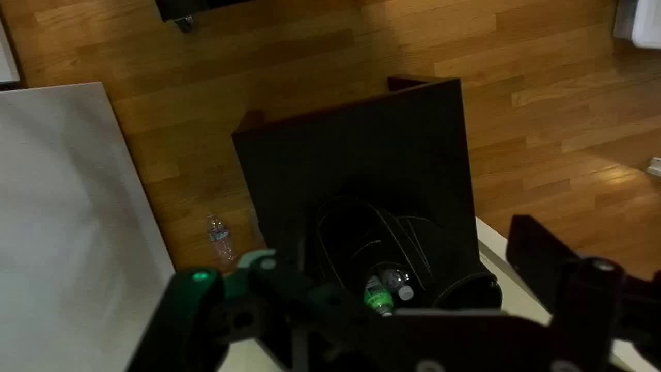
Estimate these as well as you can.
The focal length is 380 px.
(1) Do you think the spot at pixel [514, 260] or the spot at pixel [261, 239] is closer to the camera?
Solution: The spot at pixel [514, 260] is the nearer one.
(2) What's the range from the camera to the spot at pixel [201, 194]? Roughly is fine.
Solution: That's 1.3 metres.
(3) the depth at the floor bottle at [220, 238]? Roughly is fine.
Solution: Estimated at 1.4 metres.
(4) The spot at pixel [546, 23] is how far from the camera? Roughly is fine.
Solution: Maybe 1.3 metres.
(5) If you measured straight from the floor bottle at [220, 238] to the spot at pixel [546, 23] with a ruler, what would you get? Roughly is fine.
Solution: approx 1.4 metres
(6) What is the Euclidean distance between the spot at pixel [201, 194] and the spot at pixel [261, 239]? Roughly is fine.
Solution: 0.3 metres
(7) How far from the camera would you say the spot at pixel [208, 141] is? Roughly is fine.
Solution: 1.3 metres from the camera.
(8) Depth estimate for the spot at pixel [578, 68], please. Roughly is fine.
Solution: Its depth is about 1.4 metres.
